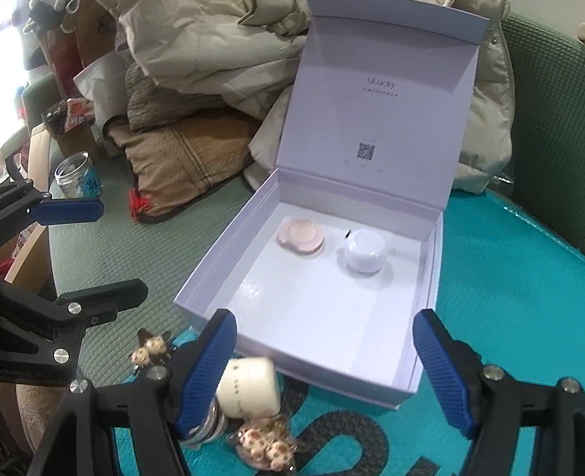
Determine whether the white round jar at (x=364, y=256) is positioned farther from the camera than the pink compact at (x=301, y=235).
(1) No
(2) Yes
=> (1)
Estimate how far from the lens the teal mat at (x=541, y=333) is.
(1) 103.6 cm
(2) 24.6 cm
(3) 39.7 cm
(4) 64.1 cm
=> (2)
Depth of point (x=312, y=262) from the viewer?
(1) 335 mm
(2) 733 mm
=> (1)
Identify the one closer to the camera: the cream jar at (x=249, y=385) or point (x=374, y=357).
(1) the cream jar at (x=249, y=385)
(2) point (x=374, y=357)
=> (1)
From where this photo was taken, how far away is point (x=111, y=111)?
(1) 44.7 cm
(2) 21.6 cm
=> (1)
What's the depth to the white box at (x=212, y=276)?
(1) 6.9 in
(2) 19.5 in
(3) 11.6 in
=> (3)
